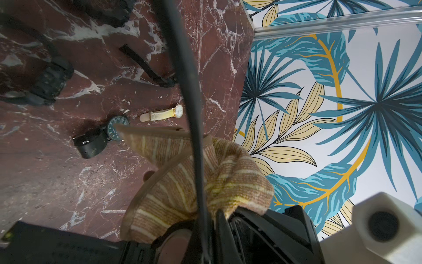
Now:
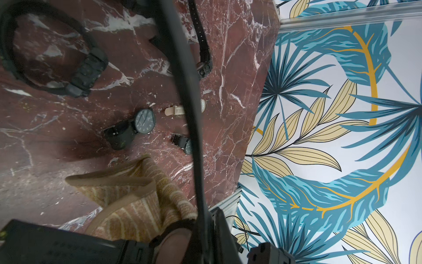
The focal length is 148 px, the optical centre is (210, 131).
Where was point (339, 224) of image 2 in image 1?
[318, 216]
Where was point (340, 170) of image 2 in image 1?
[315, 165]
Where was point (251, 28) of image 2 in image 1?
[225, 36]
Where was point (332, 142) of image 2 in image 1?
[306, 140]
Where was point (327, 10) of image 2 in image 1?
[294, 20]
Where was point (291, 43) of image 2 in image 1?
[266, 50]
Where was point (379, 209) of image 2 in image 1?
[350, 198]
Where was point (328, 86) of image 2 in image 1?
[300, 88]
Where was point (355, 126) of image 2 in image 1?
[325, 123]
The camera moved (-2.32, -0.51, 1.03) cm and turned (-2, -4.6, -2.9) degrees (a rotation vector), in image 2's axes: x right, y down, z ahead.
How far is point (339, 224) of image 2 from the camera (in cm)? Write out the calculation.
Same point in image 1: (318, 216)
Lens distortion: small, but non-square pixels can throw off triangulation
Depth by eye ≈ 53.0 cm
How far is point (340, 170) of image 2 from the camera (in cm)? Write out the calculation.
Same point in image 1: (315, 165)
Lens distortion: small
Corrected for the turn = (315, 165) rotated by (2, 4.6, 2.9) degrees = (331, 167)
Parallax in x = 331 − 340 = -9 px, too small to triangulate
Depth by eye ≈ 53.2 cm
